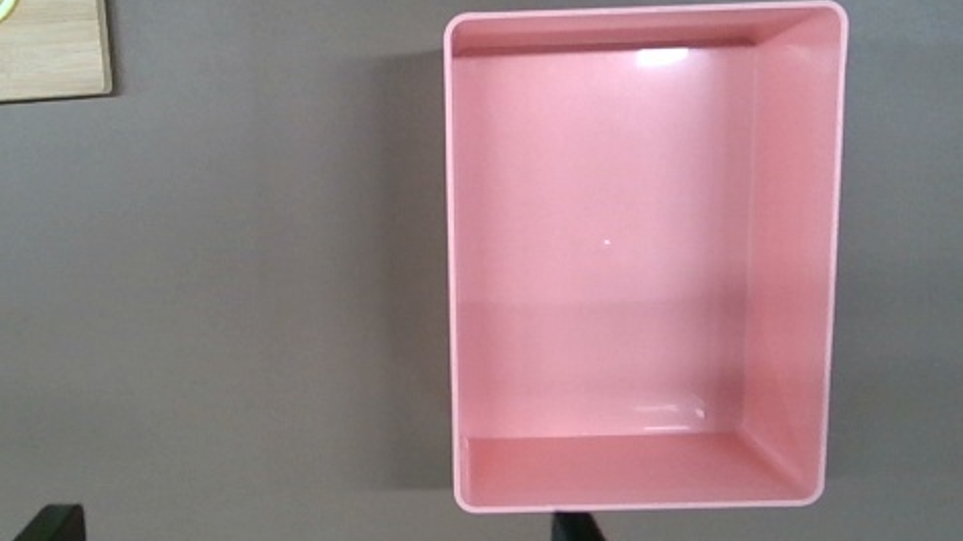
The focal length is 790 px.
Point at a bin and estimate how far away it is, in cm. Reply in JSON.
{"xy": [644, 259], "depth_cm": 59.2}
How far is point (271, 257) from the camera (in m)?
0.601
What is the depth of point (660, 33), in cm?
54.1
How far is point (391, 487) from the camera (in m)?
0.625
